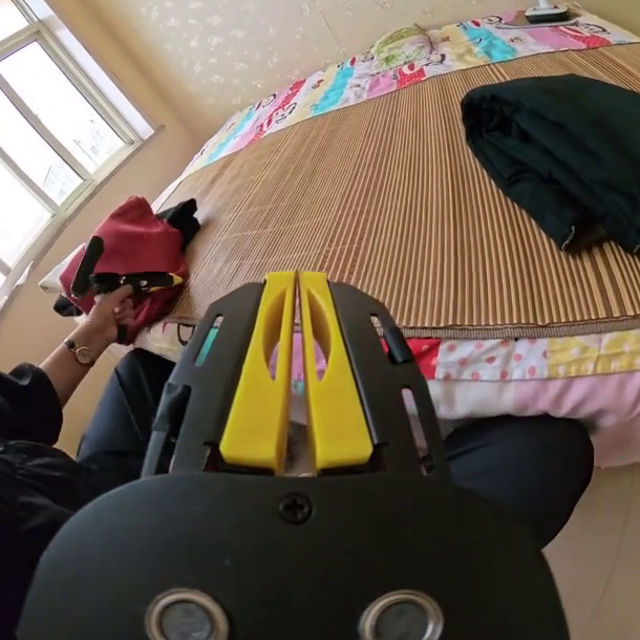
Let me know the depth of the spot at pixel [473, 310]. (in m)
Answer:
about 0.360 m
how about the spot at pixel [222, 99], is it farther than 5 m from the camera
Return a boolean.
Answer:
false
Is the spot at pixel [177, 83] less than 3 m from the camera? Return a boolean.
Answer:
true
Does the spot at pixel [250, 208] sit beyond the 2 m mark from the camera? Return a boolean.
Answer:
false
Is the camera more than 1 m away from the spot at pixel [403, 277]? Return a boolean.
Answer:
false
